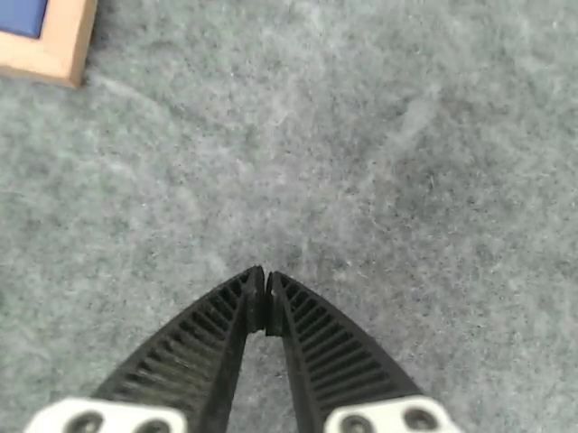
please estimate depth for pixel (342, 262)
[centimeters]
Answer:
About 13.6 centimeters from the camera.
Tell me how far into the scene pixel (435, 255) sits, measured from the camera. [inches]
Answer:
5.6 inches or so.
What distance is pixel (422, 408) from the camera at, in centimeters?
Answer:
I'd estimate 7.3 centimeters.
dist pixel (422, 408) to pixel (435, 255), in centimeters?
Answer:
~7.8 centimeters
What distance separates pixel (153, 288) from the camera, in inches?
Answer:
Roughly 4.9 inches.
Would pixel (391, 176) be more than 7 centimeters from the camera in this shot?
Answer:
yes
